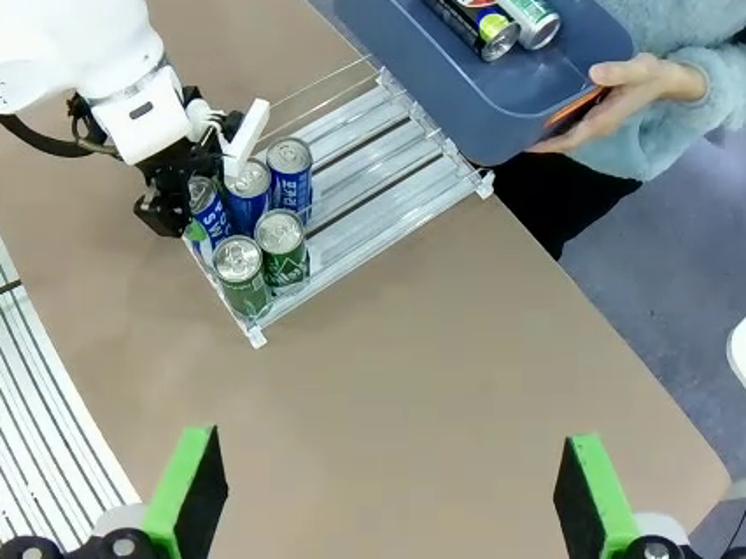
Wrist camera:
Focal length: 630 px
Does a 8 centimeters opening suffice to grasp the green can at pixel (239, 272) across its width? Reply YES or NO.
YES
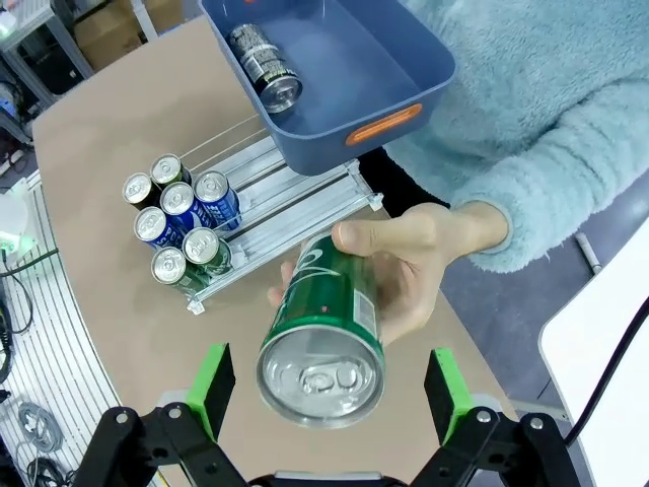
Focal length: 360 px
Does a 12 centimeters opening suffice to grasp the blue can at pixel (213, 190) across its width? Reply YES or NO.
YES
